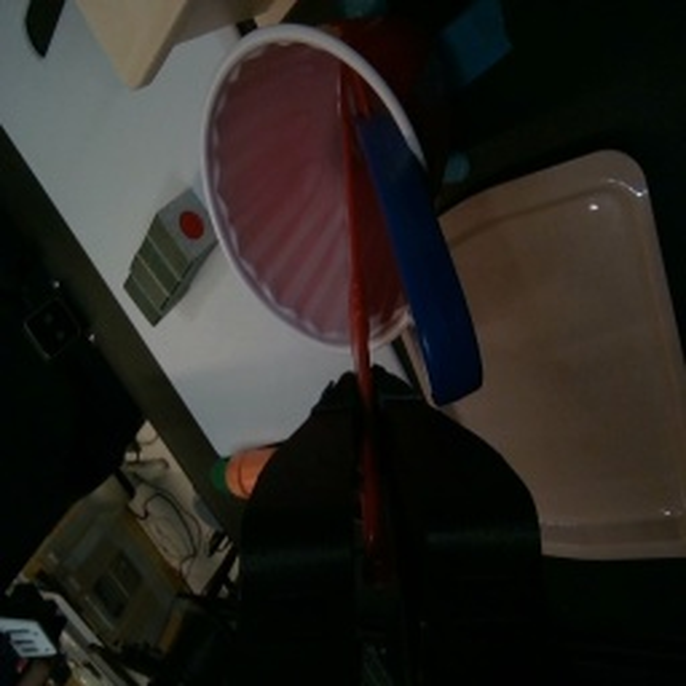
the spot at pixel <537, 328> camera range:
26.3 centimetres
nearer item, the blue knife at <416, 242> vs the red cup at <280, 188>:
the blue knife
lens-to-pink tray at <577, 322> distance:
25.1 centimetres
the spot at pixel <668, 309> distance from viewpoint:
22.2 centimetres
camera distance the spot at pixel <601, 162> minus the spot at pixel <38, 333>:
-26.5 centimetres
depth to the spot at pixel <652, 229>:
20.8 centimetres
